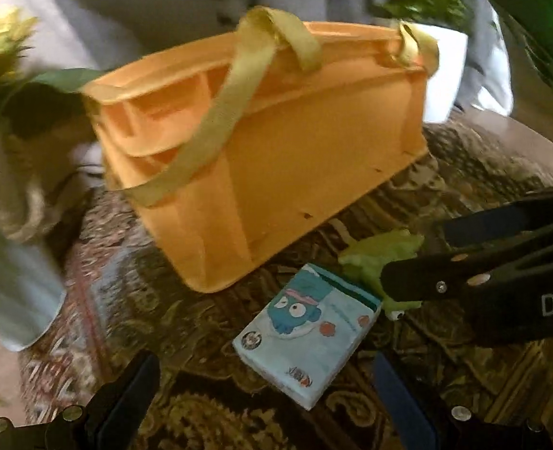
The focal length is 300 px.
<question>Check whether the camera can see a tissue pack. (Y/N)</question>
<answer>Y</answer>
